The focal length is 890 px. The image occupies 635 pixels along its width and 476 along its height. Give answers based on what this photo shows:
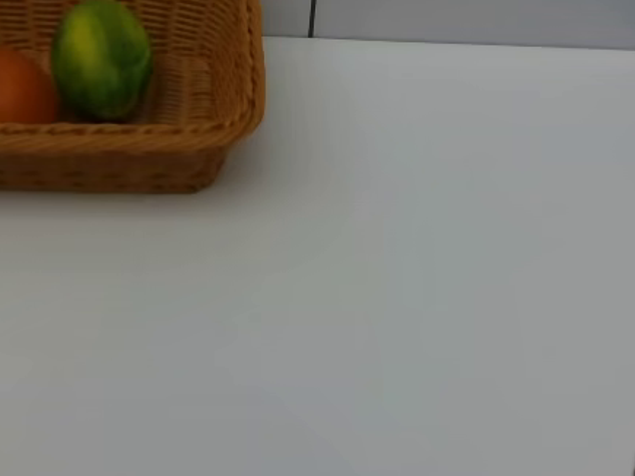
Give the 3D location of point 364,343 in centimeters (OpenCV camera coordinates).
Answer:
(2.5, 5.6, 47.3)

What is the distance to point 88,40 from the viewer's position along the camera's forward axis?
53.0 centimetres

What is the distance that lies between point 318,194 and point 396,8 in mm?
177

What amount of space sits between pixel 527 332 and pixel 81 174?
0.877 ft

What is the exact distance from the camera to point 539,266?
20.60 inches

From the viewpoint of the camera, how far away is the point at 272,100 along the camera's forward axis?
2.007 feet

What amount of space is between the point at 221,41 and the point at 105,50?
0.316 ft

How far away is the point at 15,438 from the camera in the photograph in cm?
41.5

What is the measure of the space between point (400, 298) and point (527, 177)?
138 mm

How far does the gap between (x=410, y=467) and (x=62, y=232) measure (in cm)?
23.9

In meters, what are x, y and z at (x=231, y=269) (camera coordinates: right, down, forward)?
(-0.049, 0.018, 0.502)

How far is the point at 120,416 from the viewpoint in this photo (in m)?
0.43

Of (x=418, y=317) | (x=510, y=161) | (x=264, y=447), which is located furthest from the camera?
(x=510, y=161)

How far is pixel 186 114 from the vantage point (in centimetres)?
58.6

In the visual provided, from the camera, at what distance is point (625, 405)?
459 millimetres

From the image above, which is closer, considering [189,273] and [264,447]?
[264,447]

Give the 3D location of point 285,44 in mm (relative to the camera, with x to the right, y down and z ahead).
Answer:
(-24, -142, 658)

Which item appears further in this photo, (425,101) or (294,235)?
(425,101)

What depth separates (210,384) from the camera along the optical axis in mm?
446

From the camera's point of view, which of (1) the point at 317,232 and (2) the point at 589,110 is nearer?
(1) the point at 317,232

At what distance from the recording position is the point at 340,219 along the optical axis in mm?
537

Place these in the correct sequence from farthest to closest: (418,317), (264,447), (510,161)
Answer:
1. (510,161)
2. (418,317)
3. (264,447)

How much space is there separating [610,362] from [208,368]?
21.1 cm
